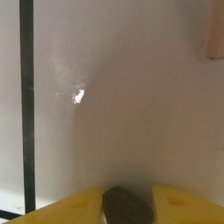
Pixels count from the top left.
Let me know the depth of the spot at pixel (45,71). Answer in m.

About 0.084 metres from the camera.

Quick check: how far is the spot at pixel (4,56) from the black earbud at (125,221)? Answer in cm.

Straight line: 5.9 centimetres.

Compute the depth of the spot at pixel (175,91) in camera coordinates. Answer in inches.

The camera is 3.1 inches from the spot at pixel (175,91).

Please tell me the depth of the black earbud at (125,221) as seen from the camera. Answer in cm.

9.1 centimetres from the camera.

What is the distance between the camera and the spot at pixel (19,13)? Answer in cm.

Maybe 7.8 centimetres.

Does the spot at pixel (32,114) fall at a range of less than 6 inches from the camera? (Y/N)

Y.

